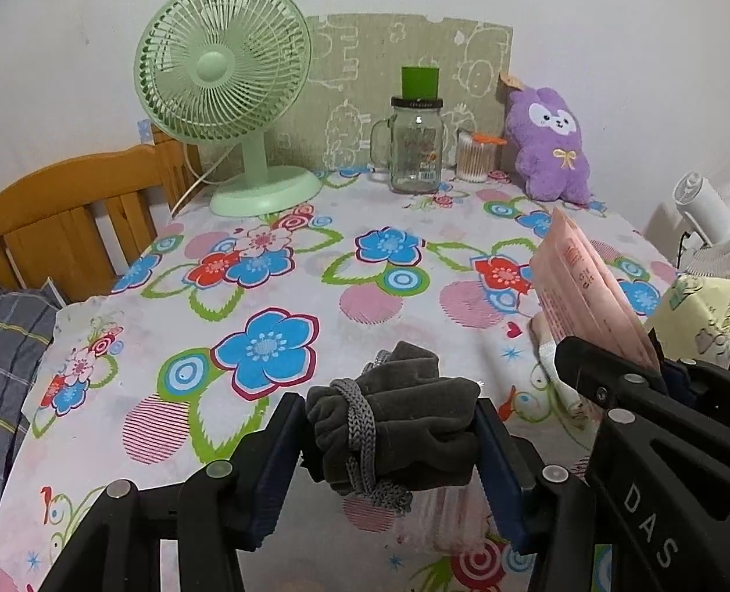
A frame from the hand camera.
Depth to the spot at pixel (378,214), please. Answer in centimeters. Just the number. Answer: 44.5
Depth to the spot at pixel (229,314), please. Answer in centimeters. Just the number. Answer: 29.8
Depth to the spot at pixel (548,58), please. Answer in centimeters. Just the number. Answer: 47.7
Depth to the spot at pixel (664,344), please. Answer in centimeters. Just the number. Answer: 16.1
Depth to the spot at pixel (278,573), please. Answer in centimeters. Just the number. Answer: 13.5
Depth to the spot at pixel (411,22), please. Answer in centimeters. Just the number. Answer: 45.7
